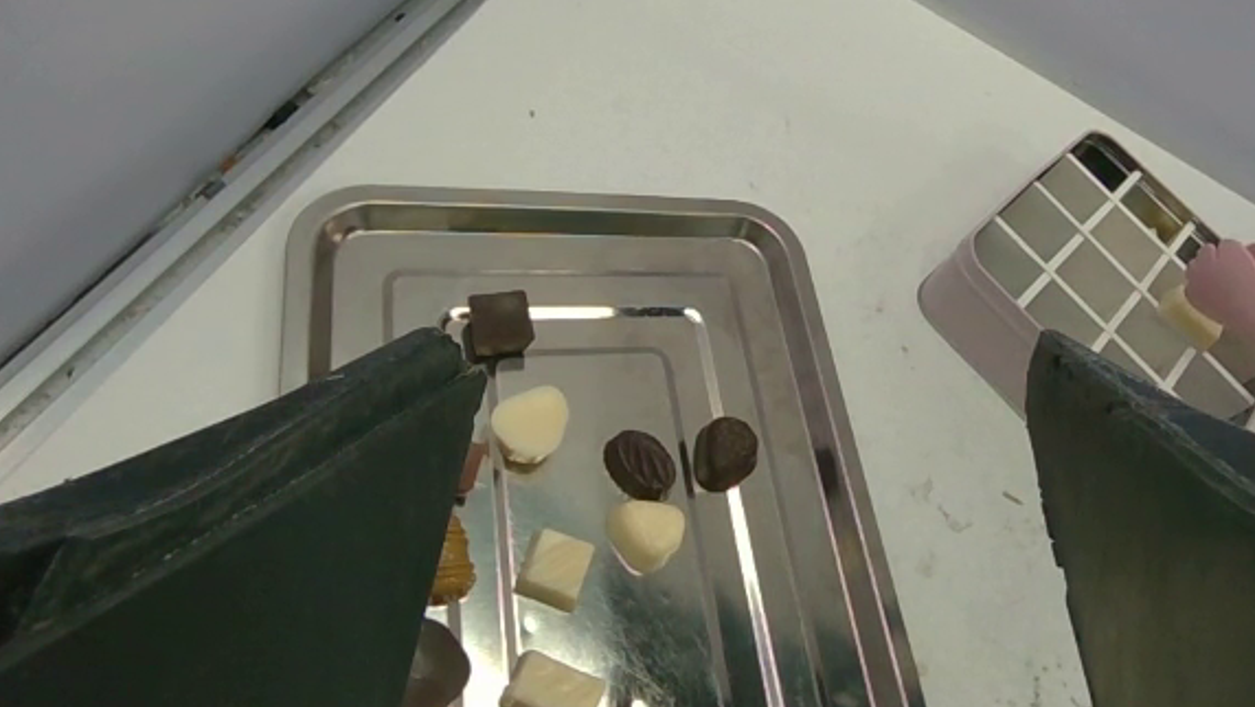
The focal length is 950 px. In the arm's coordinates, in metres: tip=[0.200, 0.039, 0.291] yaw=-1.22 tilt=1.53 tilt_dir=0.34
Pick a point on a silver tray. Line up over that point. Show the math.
Silver tray: at (747, 653)
Spot straight below the gripper: (484, 692)
Offset right in the image ≈ 0.107 m
Offset up in the image ≈ 0.025 m
Image right, in the arm's axes = (cos(yaw), sin(yaw)) = (cos(-1.22), sin(-1.22)) = (0.344, -0.939)
Image up, in the arm's axes = (-sin(yaw), cos(yaw)) = (0.939, 0.344)
Move = offset right * image right + offset up * image up = 0.107 * (0.344, -0.939) + 0.025 * (0.939, 0.344) = (0.060, -0.092) m
Goal = tip + move = (0.200, 0.039) + (0.060, -0.092) = (0.260, -0.053) m
Distance to move = sqrt(0.060^2 + (-0.092)^2) = 0.110 m
Lined up before the move (within 0.02 m)? 0.110 >= 0.02, so no
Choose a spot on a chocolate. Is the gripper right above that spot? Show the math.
Chocolate: at (727, 440)
Spot straight below the gripper: (484, 692)
Offset right in the image ≈ 0.089 m
Offset up in the image ≈ 0.114 m
Image right, in the arm's axes = (cos(yaw), sin(yaw)) = (cos(-1.22), sin(-1.22)) = (0.344, -0.939)
Image up, in the arm's axes = (-sin(yaw), cos(yaw)) = (0.939, 0.344)
Move = offset right * image right + offset up * image up = 0.089 * (0.344, -0.939) + 0.114 * (0.939, 0.344) = (0.138, -0.044) m
Goal = tip + move = (0.200, 0.039) + (0.138, -0.044) = (0.338, -0.005) m
Distance to move = sqrt(0.138^2 + (-0.044)^2) = 0.145 m
Lined up (within 0.02 m)? 0.145 >= 0.02, so no
